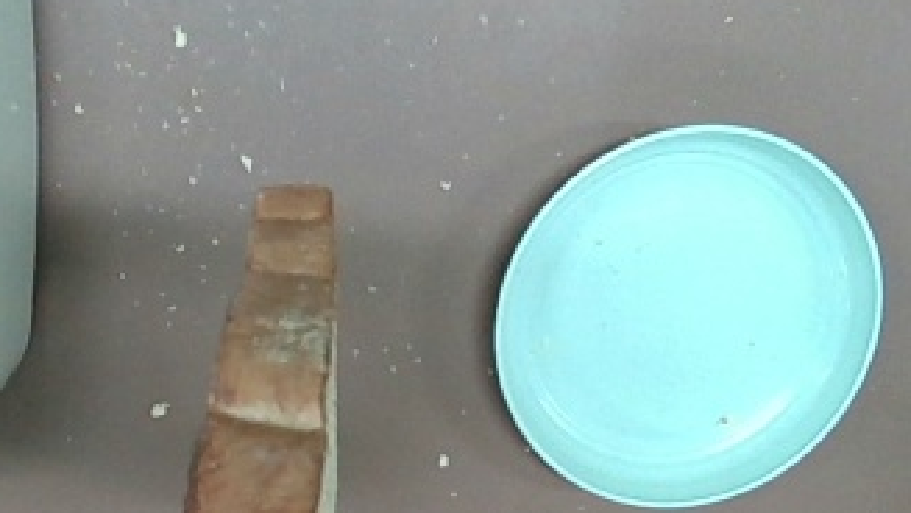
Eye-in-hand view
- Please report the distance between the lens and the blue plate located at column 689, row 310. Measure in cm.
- 55.6 cm.
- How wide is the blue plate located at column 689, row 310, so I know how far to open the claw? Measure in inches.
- 7.8 in.
